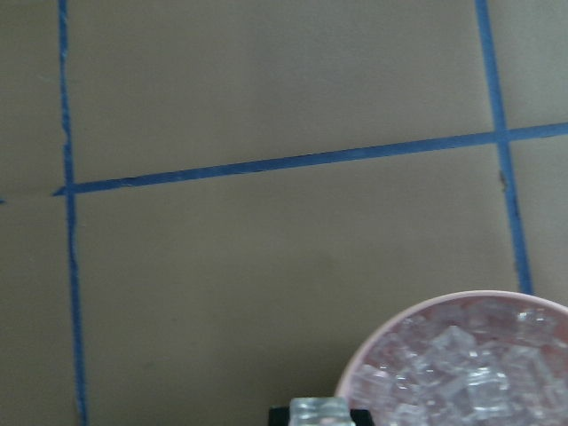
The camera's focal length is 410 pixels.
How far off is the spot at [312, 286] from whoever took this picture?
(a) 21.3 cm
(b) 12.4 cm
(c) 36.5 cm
c
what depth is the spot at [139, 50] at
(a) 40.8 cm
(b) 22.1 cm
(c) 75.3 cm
a
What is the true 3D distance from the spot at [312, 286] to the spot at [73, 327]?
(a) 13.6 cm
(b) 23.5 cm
b
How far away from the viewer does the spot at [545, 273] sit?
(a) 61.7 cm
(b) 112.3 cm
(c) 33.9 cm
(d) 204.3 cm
c
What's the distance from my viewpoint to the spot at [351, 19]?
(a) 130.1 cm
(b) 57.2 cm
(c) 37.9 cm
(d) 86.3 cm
c
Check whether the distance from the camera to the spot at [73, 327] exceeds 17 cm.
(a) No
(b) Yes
b
